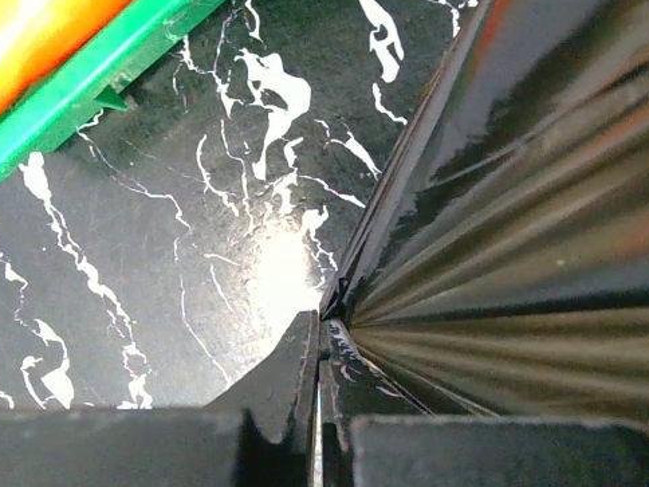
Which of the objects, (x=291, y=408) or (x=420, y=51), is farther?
(x=420, y=51)

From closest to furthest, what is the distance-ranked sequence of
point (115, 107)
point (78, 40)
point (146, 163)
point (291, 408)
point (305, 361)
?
point (291, 408)
point (305, 361)
point (78, 40)
point (115, 107)
point (146, 163)

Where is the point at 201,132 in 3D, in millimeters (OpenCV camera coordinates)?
(-58, -52, 248)

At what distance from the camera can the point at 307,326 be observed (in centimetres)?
13.1

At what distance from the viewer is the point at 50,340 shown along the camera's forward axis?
26.7 centimetres

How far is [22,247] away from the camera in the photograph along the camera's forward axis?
0.261 m

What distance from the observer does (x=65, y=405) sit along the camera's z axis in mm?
272

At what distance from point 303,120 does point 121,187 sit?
0.309ft

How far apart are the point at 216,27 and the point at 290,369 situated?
0.193m

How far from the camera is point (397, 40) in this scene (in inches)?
9.34

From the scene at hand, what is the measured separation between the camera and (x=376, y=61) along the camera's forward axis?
23.9cm

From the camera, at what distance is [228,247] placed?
0.837ft

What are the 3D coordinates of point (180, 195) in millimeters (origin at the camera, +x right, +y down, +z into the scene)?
(-69, -23, 253)

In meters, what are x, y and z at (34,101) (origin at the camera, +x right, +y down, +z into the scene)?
(-0.104, -0.051, 0.187)

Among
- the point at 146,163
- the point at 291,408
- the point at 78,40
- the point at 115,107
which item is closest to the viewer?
the point at 291,408

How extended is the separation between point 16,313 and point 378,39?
0.738ft

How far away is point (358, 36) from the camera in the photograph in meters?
0.238

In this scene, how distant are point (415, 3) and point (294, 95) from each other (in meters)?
0.067

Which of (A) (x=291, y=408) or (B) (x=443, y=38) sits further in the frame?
(B) (x=443, y=38)

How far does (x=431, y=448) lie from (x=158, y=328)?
24.5 centimetres

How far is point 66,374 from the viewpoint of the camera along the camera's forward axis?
0.270m

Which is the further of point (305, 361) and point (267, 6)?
point (267, 6)

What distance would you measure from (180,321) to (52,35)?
14.0cm
